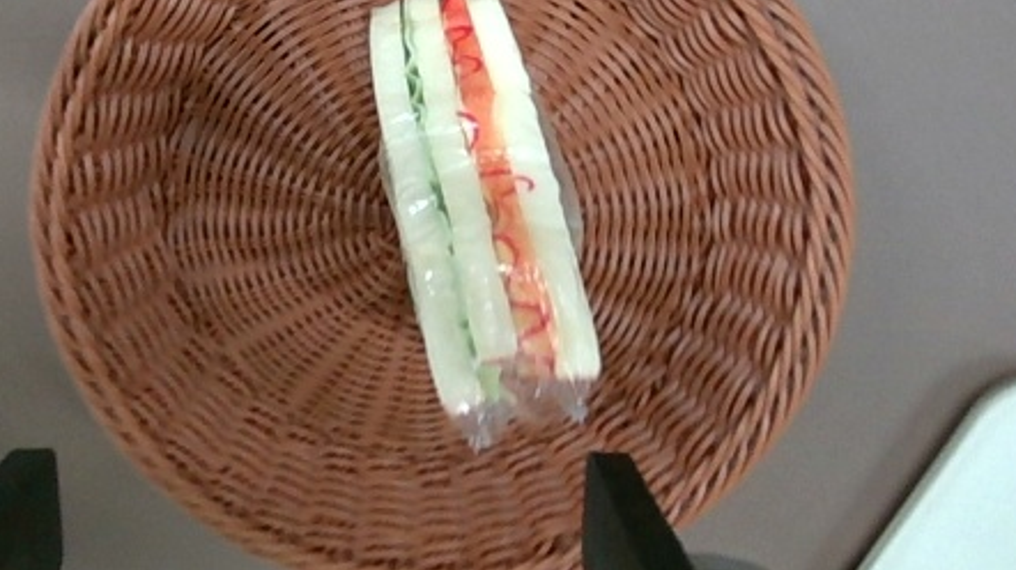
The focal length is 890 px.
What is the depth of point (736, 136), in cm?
33.0
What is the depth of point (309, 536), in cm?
35.6
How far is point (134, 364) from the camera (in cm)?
35.0
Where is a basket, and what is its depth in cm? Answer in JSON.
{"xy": [208, 263], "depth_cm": 36.9}
